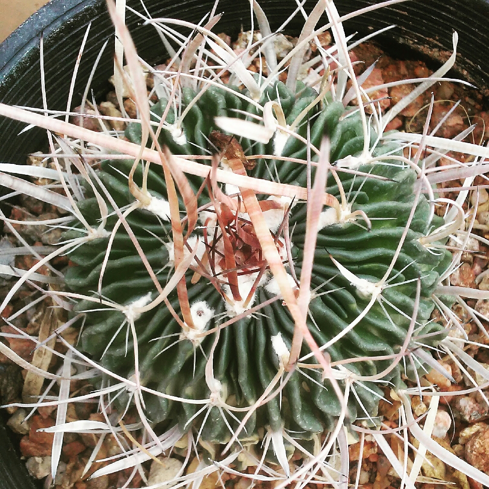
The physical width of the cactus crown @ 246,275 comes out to 7 centimetres.
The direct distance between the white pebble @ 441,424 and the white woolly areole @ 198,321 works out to 8 centimetres.
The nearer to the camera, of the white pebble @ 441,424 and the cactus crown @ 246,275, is the cactus crown.
